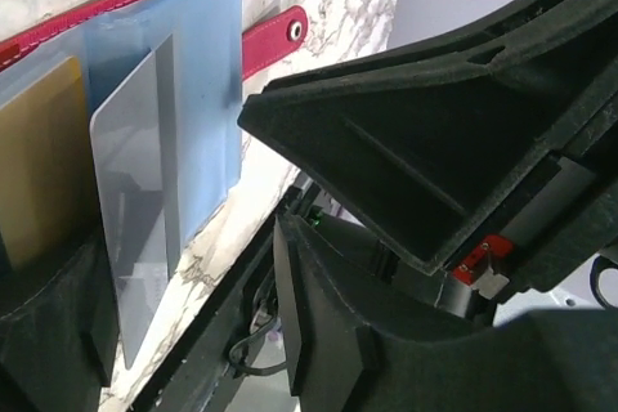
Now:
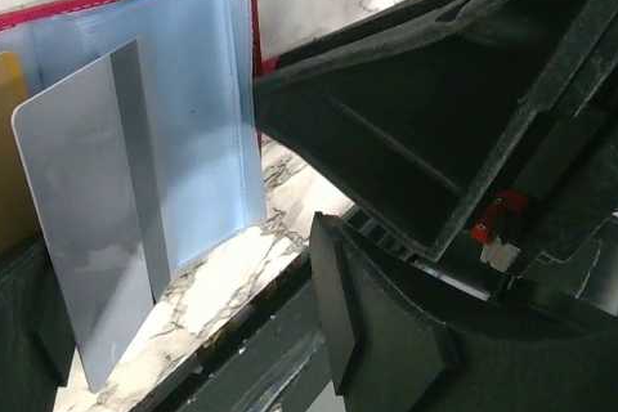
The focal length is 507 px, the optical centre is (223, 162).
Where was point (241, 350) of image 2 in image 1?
[158, 402]
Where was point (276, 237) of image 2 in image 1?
[193, 283]
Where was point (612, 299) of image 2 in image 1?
[461, 302]
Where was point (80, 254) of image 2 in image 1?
moved
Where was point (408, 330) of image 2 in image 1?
on the gripper
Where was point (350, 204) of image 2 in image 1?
[249, 238]
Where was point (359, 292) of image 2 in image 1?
on the gripper
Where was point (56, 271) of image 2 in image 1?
on the gripper
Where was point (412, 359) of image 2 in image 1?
on the gripper
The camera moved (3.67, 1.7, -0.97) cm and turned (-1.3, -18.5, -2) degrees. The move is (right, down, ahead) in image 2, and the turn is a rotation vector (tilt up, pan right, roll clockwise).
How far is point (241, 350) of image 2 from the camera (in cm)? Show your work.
Same point in image 1: (158, 402)
Lens distortion: small
Without the rotation = (158, 402) rotated by (1.3, 18.5, 2) degrees = (315, 390)
Disparity in x = 315 − 241 = 74 px
Pixels from centre = 315 − 223 = 92 px
Depth = (focal length × move right − pixels from centre × move ahead) ÷ disparity = (507 × 3.67 − 92 × (-0.97)) ÷ 74 = (1860.69 − (-89.24)) ÷ 74 = 1949.93 ÷ 74 = 26.4 cm
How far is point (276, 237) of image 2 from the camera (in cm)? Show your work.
Same point in image 1: (193, 283)
Lens distortion: small
Without the rotation = (193, 283) rotated by (1.3, 18.5, 2) degrees = (355, 276)
Disparity in x = 355 − 276 = 79 px
Pixels from centre = 355 − 223 = 132 px
Depth = (focal length × move right − pixels from centre × move ahead) ÷ disparity = (507 × 3.67 − 132 × (-0.97)) ÷ 79 = (1860.69 − (-128.04)) ÷ 79 = 1988.73 ÷ 79 = 25.2 cm
